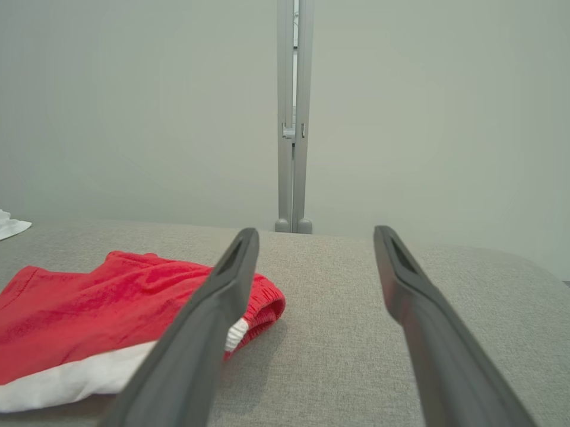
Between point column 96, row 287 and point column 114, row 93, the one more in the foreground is point column 96, row 287.
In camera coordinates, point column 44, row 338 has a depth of 23 centimeters.
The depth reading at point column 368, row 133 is 68 centimeters.
